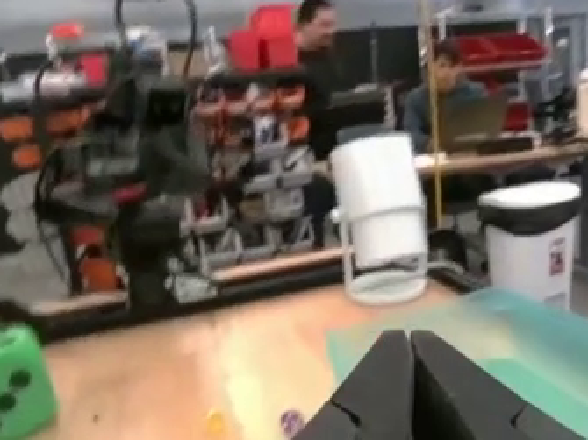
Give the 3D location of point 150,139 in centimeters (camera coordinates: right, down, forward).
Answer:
(-13.7, -7.7, 57.6)

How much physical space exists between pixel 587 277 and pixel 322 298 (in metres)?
2.589

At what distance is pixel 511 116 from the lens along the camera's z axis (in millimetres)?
2710

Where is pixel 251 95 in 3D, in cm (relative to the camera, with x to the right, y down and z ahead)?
(-15.8, -48.5, 231.0)

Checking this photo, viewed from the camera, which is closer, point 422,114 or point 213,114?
point 213,114

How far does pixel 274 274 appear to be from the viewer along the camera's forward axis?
815 millimetres

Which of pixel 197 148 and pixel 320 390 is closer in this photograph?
pixel 320 390

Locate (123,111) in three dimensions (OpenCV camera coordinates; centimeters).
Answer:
(-17.8, -11.4, 63.6)

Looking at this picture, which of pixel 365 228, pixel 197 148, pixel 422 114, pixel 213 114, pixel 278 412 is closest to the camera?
pixel 278 412

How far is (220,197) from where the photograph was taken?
2404mm

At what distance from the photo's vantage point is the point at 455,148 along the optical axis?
8.330 ft

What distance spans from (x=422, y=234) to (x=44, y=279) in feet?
9.675

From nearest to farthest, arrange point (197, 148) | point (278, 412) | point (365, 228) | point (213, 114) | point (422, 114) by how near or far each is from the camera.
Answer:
point (278, 412)
point (197, 148)
point (365, 228)
point (213, 114)
point (422, 114)

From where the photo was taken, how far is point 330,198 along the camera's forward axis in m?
2.416

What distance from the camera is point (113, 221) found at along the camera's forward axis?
0.696 m

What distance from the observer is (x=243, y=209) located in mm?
2410

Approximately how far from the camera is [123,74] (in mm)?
633

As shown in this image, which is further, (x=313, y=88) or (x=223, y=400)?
(x=313, y=88)

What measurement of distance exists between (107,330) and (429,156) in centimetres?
201.1

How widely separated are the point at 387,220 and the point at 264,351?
0.678ft

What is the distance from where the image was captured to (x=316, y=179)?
238.7 centimetres

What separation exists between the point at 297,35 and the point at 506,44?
1.949 meters

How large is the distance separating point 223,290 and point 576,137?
2305mm
